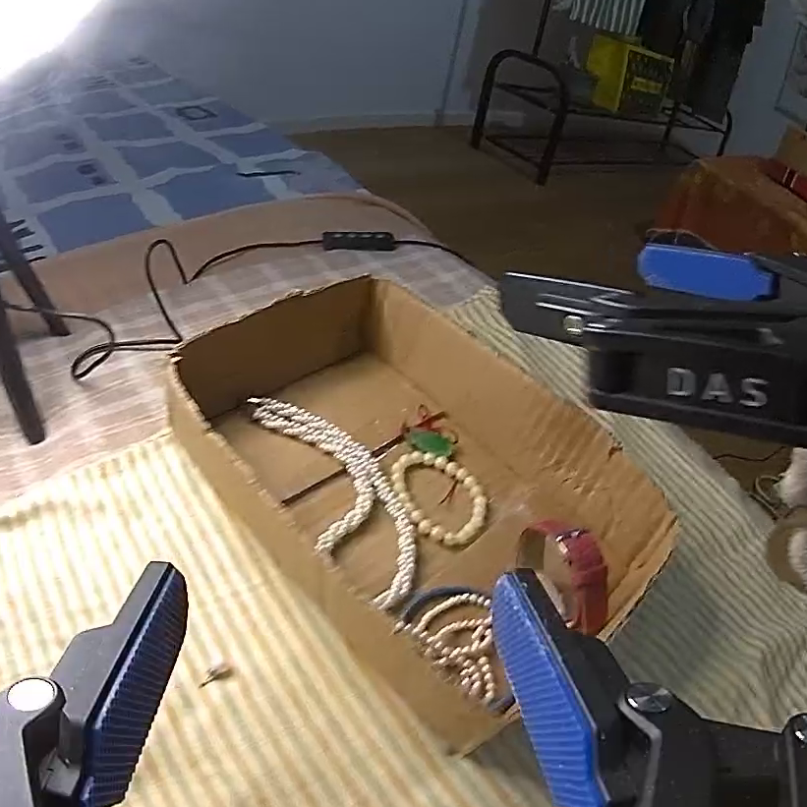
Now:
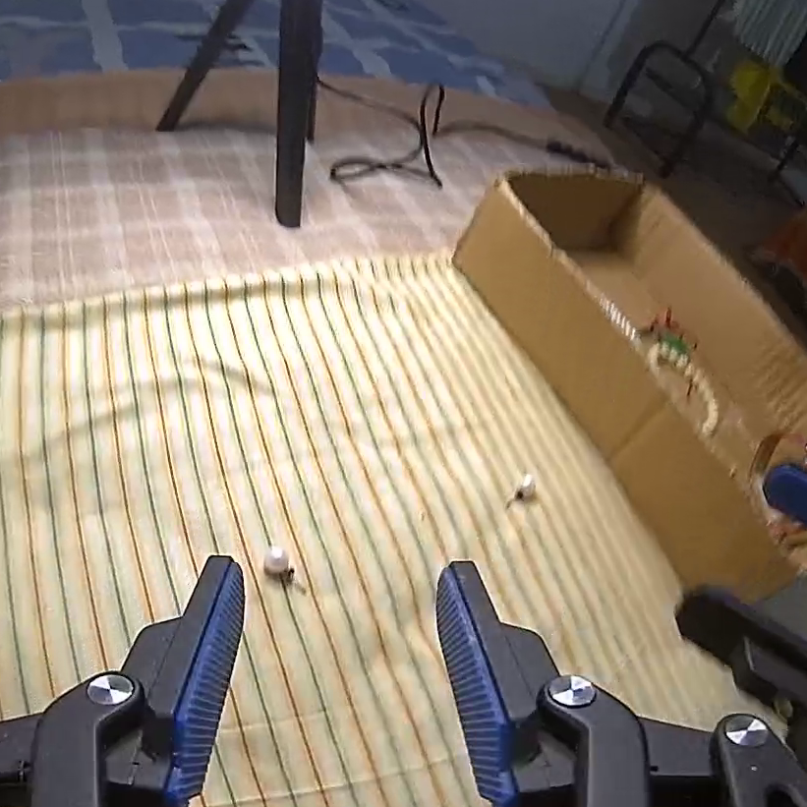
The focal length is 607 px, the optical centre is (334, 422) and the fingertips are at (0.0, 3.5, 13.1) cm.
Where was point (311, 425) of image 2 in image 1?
[30, 646]
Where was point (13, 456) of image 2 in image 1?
out of view
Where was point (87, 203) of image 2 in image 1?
out of view
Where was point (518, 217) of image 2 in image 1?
[179, 399]
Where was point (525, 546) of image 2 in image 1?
[219, 722]
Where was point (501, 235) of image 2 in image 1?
[179, 415]
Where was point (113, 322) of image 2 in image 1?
out of view
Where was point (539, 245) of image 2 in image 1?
[196, 425]
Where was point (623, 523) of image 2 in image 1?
[341, 677]
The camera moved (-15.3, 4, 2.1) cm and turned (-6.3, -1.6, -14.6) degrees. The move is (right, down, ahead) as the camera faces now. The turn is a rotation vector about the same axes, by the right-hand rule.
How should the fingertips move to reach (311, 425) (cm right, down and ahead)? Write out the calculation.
Same point in image 1: (30, 646)
Lens distortion: too large to triangulate
Depth by eye ≈ 25.0 cm
Right of the camera = (x - centre x) * depth / focal length = (311 - 334) * 25.0 / 607 = -0.9 cm
Down from the camera = (y - centre y) * depth / focal length = (425 - 422) * 25.0 / 607 = 0.1 cm
Offset = (right, down, depth) - fingertips = (-0.9, 0.1, 25.0) - (0.0, 3.5, 13.1) = (-0.9, -3.4, 11.9) cm
Between the fingers? no
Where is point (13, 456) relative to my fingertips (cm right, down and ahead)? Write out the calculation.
Same point in image 1: out of view, so can't triangulate
Depth by eye ≈ 20.3 cm
Right of the camera ≈ -11.9 cm
Down from the camera ≈ 1.3 cm
Offset = (right, down, depth) - fingertips = (-11.9, 1.3, 20.3) - (0.0, 3.5, 13.1) = (-11.9, -2.2, 7.2) cm
Between the fingers? no
